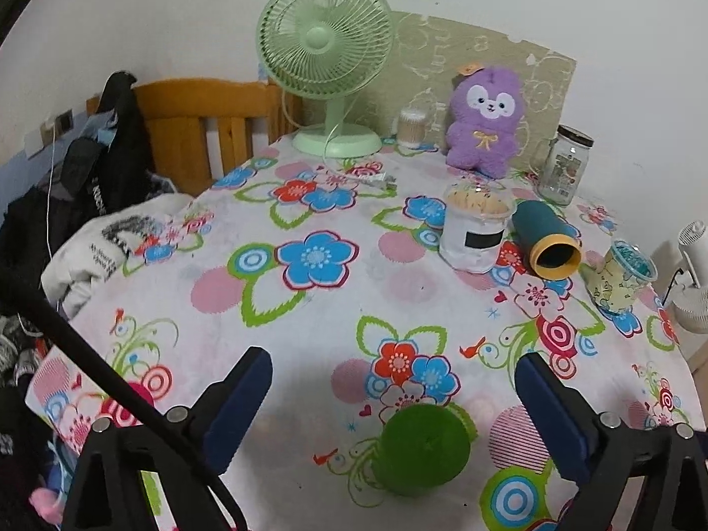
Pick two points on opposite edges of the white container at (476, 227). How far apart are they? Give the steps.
Real span ~ 6.5 cm
Edges: (444, 217), (505, 235)
Apparent span = sqrt((505 - 444)**2 + (235 - 217)**2) = 64 px
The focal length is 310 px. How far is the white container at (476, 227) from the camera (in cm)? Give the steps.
Distance = focal length * real span / apparent span = 310 * 6.5 / 64 = 31.5 cm
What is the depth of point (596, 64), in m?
0.44
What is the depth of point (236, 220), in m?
0.34
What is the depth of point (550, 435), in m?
0.08
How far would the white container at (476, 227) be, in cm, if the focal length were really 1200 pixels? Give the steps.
Distance = focal length * real span / apparent span = 1200 * 6.5 / 64 = 121.9 cm
